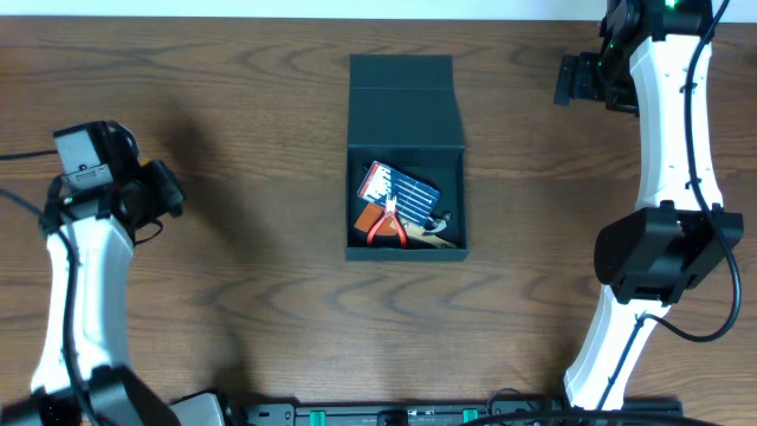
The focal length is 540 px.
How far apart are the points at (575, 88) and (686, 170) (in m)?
0.26
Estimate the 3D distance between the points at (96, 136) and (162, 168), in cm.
11.5
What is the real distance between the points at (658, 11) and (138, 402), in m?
0.59
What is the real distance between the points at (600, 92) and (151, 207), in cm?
60.4
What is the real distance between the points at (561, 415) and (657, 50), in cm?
46.1
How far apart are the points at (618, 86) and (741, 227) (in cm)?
25.7
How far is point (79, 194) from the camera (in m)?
0.55
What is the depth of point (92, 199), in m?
0.54
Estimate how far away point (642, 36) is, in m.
0.54
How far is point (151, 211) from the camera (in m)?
0.70
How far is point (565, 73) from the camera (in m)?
0.75
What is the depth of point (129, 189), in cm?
59.5
